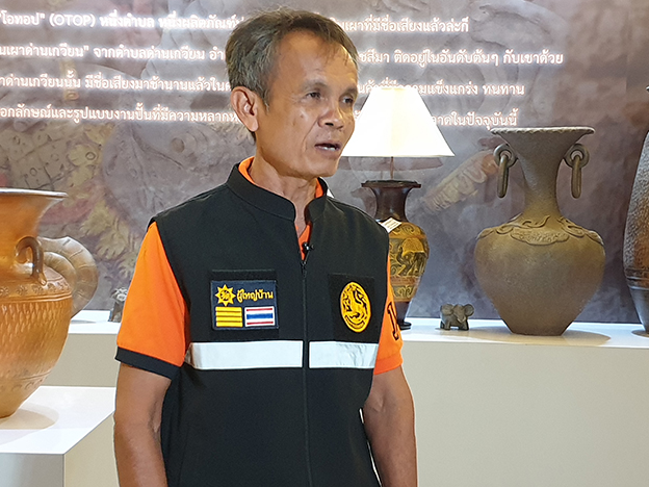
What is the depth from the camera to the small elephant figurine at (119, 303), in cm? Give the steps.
Opposite edges: (121, 288), (113, 322)
Real size across the line of sight: about 14.1 cm
Apparent size = sqrt((121 - 113)^2 + (322 - 288)^2) = 35 px
Focal length: about 920 px
Distance = focal length * real size / apparent size = 920 * 14.1 / 35 = 370.6 cm
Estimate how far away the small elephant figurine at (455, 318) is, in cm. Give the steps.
Opposite edges: (440, 312), (474, 312)
Real size across the line of sight: about 13.1 cm
Apparent size = 474 - 440 = 34 px
Distance = focal length * real size / apparent size = 920 * 13.1 / 34 = 354.5 cm
